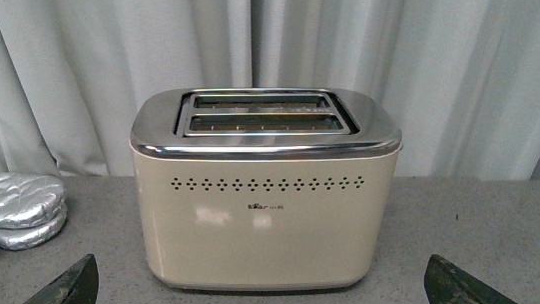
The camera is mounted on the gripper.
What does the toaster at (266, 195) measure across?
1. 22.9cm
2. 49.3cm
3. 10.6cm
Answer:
1
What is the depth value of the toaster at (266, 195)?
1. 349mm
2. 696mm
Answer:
1
